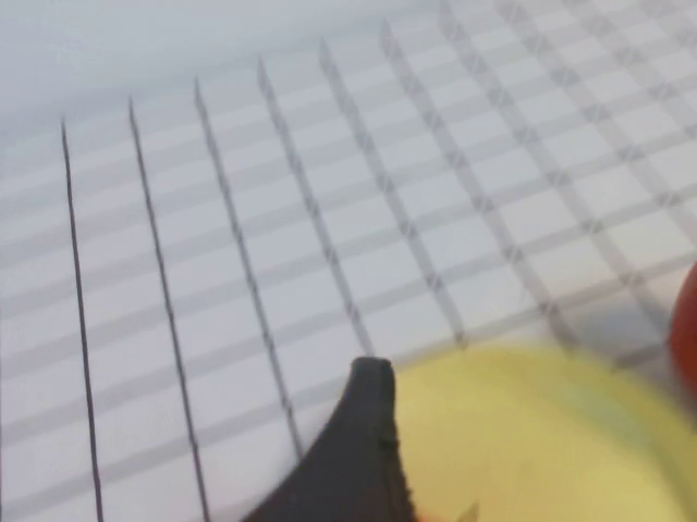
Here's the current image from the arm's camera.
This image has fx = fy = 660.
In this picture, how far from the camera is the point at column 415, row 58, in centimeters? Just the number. 51.2
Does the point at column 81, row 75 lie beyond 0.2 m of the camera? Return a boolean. true
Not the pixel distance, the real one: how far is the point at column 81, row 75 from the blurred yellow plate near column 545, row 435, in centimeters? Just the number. 40.7
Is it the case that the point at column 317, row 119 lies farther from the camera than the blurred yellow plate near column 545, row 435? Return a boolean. true
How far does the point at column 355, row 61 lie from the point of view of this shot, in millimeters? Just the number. 520
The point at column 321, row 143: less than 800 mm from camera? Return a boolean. true
